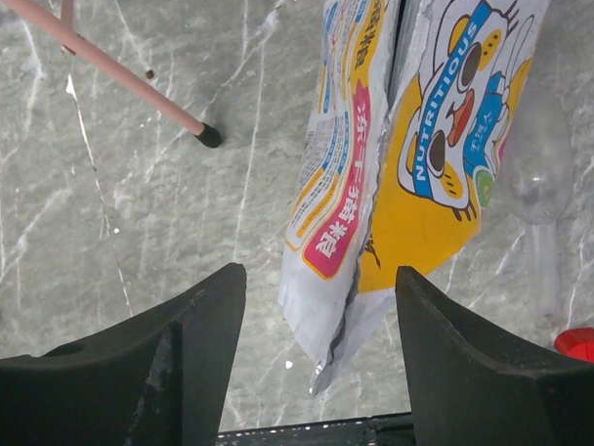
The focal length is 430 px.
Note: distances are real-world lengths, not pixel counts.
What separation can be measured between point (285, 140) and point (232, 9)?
0.141 meters

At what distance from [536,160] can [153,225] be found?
1.333ft

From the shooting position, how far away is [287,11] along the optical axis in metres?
0.420

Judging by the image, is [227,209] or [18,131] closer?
[227,209]

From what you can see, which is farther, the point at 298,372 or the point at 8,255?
the point at 8,255

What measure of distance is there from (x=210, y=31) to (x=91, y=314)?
347 millimetres

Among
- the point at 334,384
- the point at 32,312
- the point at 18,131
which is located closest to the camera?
the point at 334,384

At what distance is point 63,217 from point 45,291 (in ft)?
0.310

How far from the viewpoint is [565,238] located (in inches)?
15.62

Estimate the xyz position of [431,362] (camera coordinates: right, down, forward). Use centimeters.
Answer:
(3.0, 3.1, 9.1)

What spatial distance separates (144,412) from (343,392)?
429 mm

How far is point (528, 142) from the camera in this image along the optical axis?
0.391 metres

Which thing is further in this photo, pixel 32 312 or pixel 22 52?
pixel 32 312

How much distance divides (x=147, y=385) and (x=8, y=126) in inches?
21.16

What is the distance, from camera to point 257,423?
496 mm

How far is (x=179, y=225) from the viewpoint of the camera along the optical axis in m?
0.478

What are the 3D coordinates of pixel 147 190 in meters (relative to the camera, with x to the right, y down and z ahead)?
(-0.163, -0.036, 0.479)

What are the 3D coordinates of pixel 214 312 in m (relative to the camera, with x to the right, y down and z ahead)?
(-0.022, 0.024, 0.115)

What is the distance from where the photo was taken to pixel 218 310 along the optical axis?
0.118 meters

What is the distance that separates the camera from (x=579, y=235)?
393 millimetres

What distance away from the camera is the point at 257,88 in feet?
1.435

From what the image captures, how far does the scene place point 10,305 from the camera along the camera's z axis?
21.22 inches

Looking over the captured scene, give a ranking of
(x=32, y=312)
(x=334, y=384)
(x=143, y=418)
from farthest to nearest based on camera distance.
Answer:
(x=32, y=312) → (x=334, y=384) → (x=143, y=418)
